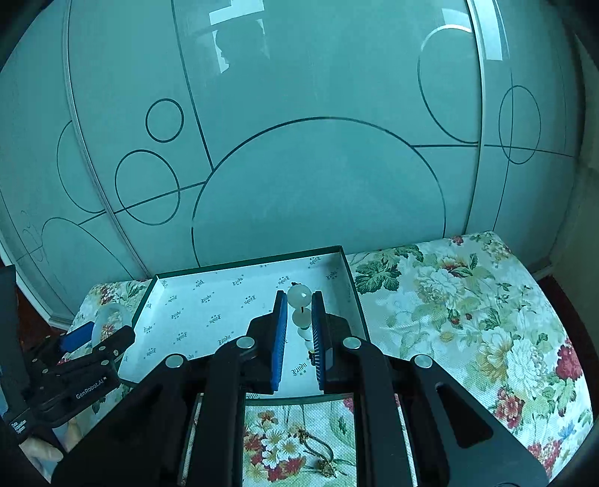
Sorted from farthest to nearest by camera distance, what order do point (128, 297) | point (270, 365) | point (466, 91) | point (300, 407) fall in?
1. point (128, 297)
2. point (466, 91)
3. point (300, 407)
4. point (270, 365)

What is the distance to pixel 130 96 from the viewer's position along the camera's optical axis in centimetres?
23.7

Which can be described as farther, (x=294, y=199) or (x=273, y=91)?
(x=294, y=199)

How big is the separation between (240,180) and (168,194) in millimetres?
138

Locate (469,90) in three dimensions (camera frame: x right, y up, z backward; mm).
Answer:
(285, 255, -243)

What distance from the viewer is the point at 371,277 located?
1.068 ft

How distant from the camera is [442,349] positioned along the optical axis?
0.210 m

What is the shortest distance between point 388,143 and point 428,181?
10.4 centimetres

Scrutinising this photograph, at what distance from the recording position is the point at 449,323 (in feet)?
0.768

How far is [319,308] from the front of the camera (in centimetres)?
10.1

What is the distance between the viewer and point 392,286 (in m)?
0.305

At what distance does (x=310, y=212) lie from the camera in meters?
0.378

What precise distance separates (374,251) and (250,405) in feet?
0.973

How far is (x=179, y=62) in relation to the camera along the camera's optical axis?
22.3 cm

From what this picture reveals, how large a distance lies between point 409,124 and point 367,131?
0.070 metres

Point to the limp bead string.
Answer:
(302, 306)

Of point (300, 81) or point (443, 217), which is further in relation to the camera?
point (443, 217)

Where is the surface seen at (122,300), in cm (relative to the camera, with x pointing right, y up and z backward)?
(-37.6, -12.4, -37.0)
